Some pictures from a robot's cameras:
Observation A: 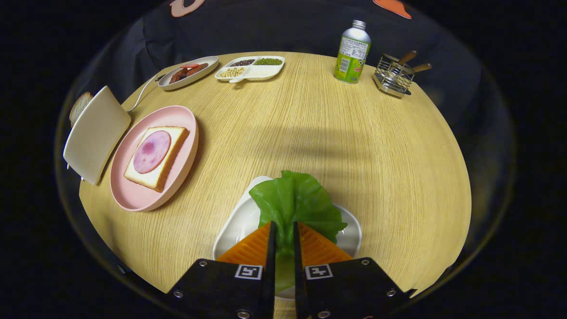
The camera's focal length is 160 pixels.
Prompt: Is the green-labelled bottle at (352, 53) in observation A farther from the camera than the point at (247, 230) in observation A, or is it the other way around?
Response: The green-labelled bottle at (352, 53) in observation A.

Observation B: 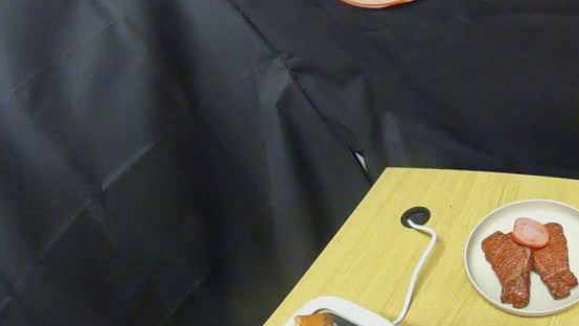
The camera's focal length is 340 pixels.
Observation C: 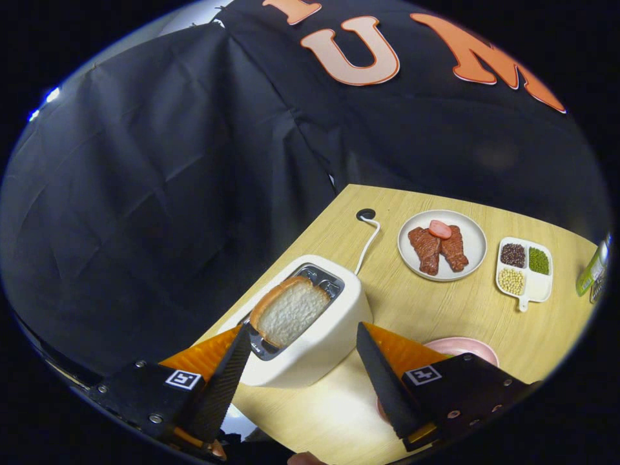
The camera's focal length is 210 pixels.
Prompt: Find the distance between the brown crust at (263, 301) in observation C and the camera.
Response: 0.207 metres.

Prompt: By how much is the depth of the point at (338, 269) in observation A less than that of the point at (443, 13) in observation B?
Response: 0.546 metres.

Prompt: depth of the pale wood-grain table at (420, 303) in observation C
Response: 0.347 metres.

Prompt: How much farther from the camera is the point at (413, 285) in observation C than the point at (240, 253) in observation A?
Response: 0.296 metres.

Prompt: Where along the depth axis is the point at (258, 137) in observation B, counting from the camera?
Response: 1.066 metres.

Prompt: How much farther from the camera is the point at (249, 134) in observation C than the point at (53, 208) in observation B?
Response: 0.167 metres.

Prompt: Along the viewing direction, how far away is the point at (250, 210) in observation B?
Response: 1.063 metres.

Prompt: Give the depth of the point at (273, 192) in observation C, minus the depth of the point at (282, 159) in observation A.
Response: 0.824 metres.

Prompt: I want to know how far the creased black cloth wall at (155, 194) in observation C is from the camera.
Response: 0.643 metres.

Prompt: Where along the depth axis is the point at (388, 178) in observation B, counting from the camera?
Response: 0.794 metres.

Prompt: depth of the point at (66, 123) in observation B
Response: 0.760 metres.

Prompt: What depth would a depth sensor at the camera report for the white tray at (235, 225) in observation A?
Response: 0.161 metres.

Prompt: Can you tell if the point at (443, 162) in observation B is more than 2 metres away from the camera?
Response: No.

